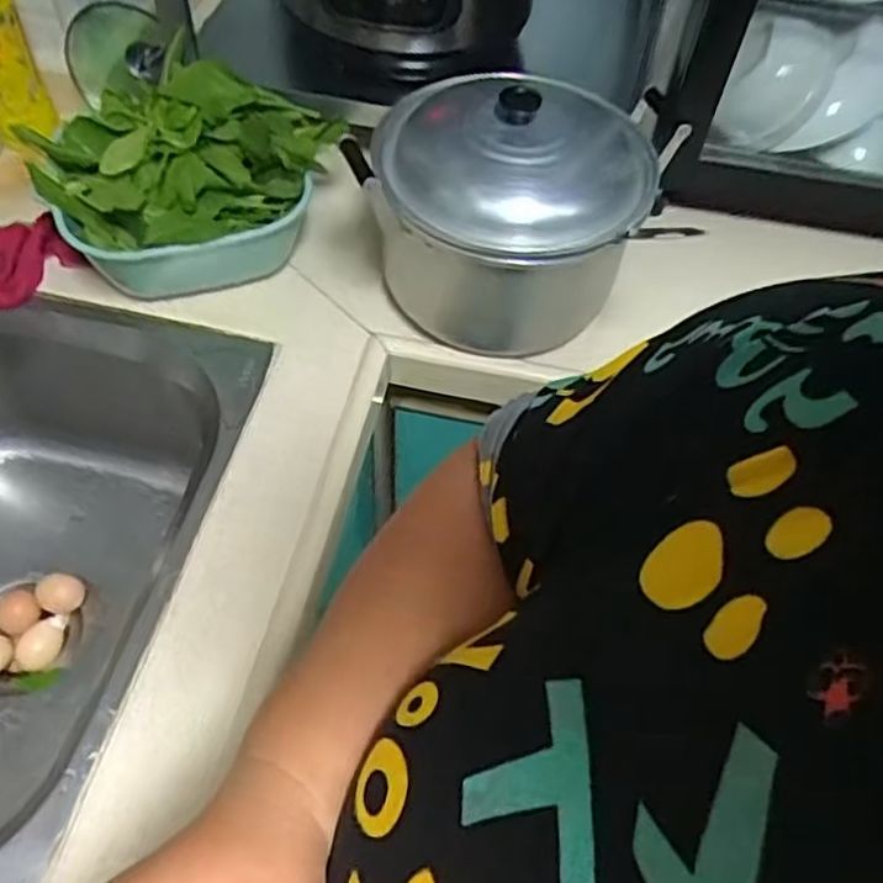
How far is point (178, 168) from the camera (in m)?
0.667
